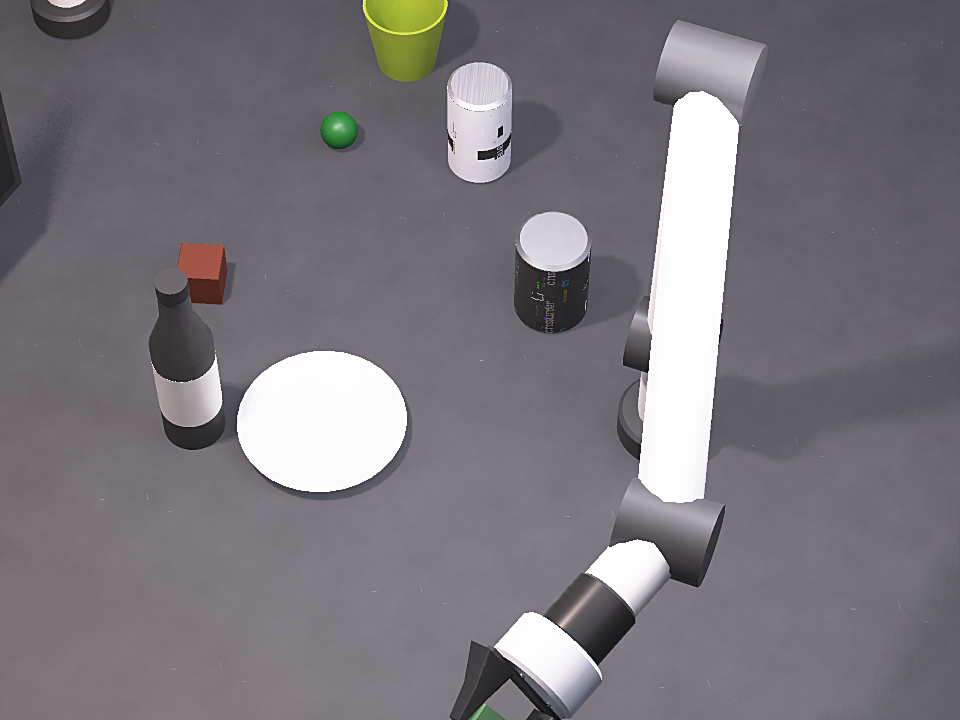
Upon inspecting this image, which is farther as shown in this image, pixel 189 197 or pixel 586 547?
pixel 189 197

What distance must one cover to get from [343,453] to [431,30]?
1.620 feet

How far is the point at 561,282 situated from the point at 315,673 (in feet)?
1.49

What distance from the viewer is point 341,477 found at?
2.30 meters

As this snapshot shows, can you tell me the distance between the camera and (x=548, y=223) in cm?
235.7

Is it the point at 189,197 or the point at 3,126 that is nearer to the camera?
the point at 3,126

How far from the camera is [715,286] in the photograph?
192.0 centimetres

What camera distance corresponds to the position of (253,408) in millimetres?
2346

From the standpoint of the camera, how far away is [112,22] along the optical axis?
265.9 centimetres

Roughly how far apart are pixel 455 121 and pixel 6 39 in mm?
538

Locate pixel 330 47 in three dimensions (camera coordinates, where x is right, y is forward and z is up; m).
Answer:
(-0.164, 2.638, 0.342)

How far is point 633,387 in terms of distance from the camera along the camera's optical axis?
233.6cm

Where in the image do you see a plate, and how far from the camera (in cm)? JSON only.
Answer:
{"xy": [321, 421], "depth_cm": 234.9}

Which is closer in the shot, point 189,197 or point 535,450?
point 535,450

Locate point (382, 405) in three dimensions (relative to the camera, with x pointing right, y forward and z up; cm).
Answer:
(-9.5, 235.1, -4.4)

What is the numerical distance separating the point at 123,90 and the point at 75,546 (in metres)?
0.57

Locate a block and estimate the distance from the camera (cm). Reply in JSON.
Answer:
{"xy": [204, 271], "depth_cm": 240.5}

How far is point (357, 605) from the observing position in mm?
2235

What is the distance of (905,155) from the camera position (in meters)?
2.55
